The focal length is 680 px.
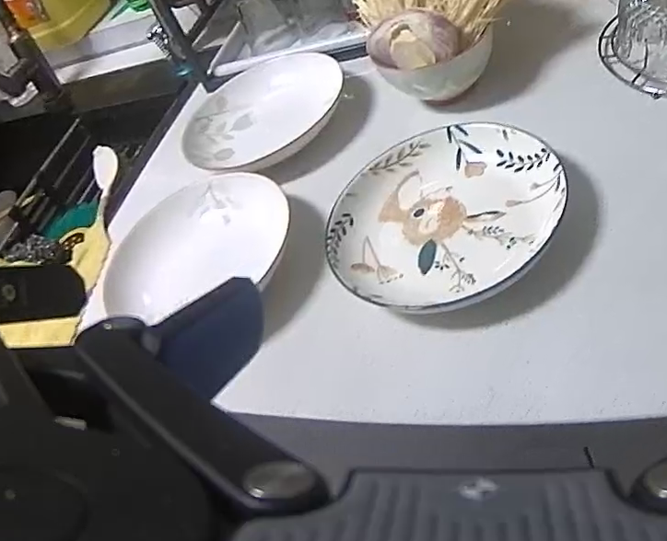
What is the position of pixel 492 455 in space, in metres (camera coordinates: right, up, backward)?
(0.089, -0.114, -0.391)

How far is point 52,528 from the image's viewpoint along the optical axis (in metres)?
0.055

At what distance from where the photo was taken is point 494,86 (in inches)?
24.08

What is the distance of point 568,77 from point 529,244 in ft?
0.683

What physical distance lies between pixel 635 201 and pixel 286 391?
0.941 feet

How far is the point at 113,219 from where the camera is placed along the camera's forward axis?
0.726 meters

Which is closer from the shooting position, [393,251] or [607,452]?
[607,452]

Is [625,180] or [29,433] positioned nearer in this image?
[29,433]

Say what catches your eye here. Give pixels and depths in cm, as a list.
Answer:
- patterned plate (446,216): 51.6 cm

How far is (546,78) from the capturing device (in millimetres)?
589

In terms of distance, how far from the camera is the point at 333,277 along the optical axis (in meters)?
0.536

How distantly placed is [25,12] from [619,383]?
3.523 ft

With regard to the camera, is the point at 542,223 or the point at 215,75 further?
the point at 215,75

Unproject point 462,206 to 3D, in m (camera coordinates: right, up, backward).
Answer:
(0.099, 0.049, -0.515)

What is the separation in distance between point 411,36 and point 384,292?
224mm

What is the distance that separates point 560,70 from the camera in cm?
58.9

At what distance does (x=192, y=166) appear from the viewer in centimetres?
73.2

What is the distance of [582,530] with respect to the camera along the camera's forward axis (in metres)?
0.052
